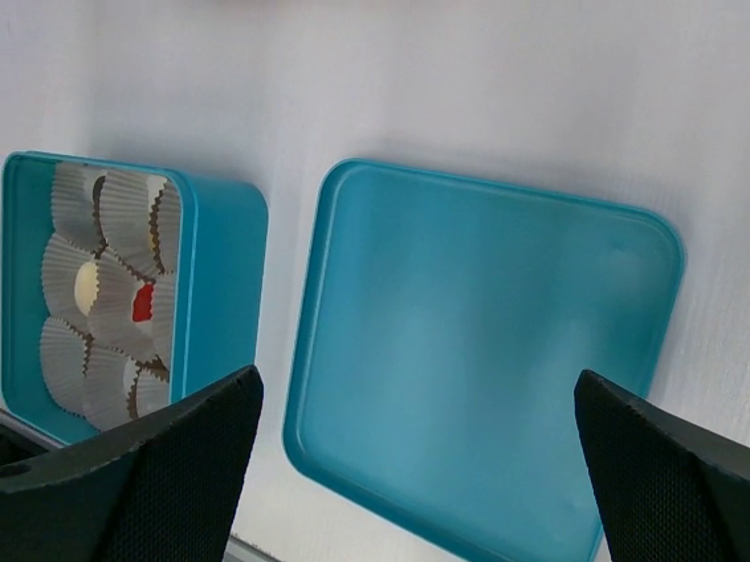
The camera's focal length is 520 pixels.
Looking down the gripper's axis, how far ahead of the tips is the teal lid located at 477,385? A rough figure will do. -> Approximately 59 mm.
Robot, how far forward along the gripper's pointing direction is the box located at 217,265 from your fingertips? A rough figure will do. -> Approximately 124 mm.
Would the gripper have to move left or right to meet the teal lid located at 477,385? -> Right.
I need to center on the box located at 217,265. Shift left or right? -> Left.
